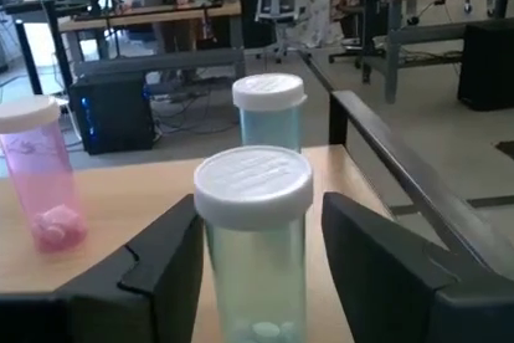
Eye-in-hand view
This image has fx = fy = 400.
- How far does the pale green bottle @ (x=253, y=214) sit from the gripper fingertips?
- roughly 25 mm
